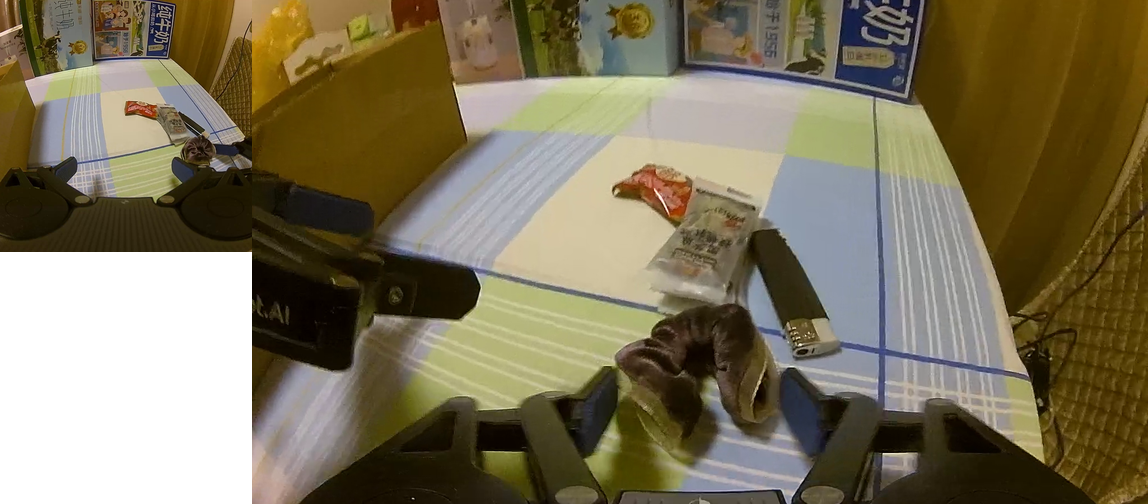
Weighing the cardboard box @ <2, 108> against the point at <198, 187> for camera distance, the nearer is the point at <198, 187>.
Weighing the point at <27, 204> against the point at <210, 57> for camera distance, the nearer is the point at <27, 204>.
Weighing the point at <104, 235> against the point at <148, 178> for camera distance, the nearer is the point at <104, 235>.
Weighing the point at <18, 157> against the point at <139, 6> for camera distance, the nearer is the point at <18, 157>.
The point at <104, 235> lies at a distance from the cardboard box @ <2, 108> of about 202 millimeters.
